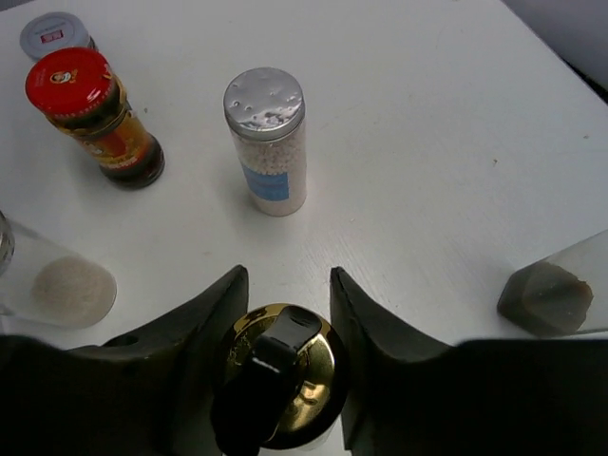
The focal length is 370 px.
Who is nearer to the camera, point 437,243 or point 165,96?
point 437,243

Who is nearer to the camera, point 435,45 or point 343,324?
point 343,324

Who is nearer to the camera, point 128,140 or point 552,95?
point 128,140

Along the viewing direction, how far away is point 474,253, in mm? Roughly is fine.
375

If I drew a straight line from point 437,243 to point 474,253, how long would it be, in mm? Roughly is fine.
38

